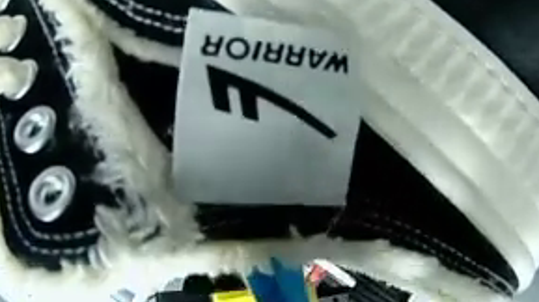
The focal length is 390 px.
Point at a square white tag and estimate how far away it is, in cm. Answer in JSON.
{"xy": [267, 112], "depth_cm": 7.9}
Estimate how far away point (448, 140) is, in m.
0.085
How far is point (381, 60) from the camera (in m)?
0.083
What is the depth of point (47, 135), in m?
0.075
